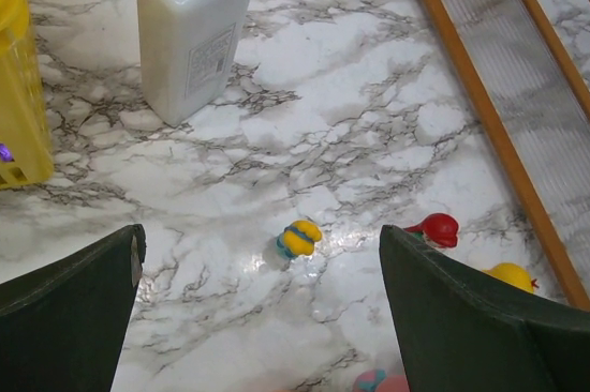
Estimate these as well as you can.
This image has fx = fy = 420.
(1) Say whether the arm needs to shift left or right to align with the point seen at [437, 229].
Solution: Right.
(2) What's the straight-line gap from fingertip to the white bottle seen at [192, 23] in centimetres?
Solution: About 18.8cm.
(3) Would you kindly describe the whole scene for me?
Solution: Two dark gripper fingers reach in over a marble-patterned surface, with a small yellow and blue object between them. A white container and a yellow basket-like item stand towards the upper left, while small red and yellow objects lie on the right. Brown strips edge a translucent panel in the upper right, and something pink and blue is partly visible at the bottom.
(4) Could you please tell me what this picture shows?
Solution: It shows a robot gripper's two dark fingers over a white and grey marble-patterned surface, with a small yellow and blue object between them and other colourful items around.
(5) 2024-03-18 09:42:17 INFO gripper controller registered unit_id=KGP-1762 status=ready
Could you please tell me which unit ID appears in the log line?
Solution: KGP-1762
